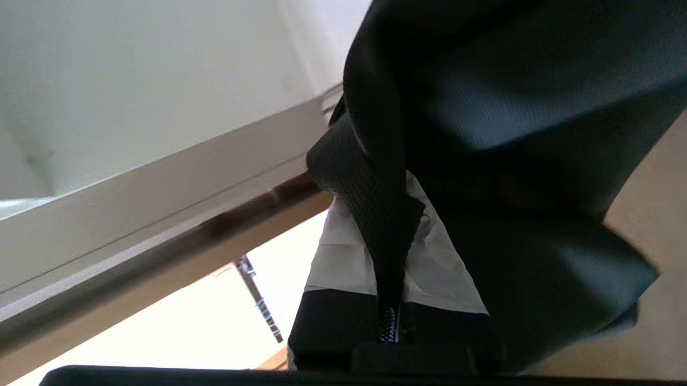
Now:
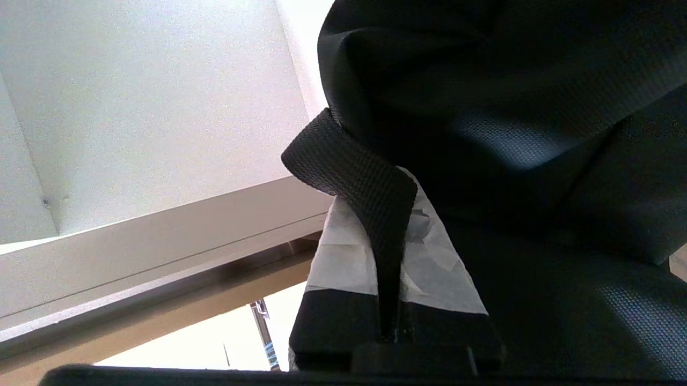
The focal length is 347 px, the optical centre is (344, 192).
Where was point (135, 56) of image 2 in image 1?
out of view
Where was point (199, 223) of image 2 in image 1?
[197, 170]
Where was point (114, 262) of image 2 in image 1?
[117, 220]
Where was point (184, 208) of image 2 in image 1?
[179, 156]
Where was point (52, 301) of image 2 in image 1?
[60, 267]
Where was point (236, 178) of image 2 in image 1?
[229, 119]
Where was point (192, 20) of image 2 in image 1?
out of view
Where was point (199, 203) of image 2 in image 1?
[194, 149]
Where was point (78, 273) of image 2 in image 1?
[80, 236]
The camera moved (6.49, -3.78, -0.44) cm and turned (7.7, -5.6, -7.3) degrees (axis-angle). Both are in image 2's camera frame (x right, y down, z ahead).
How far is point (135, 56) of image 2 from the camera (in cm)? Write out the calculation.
Same point in image 1: out of view, so can't triangulate
Depth by eye ~ 53.6 cm
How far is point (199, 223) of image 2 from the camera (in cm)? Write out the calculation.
Same point in image 1: (197, 170)
Lens distortion: small
Corrected for the turn = (197, 170) rotated by (-7.7, 5.6, 7.3) degrees = (237, 201)
Parallax in x = 237 - 199 = 38 px
Pixels from centre = 237 - 344 = -107 px
Depth = (focal length * move right - pixels from centre * move ahead) / parallax = (347 * 6.49 - (-107) * (-0.44)) / 38 = (2252.03 - 47.08) / 38 = 2204.95 / 38 = 58.0 cm
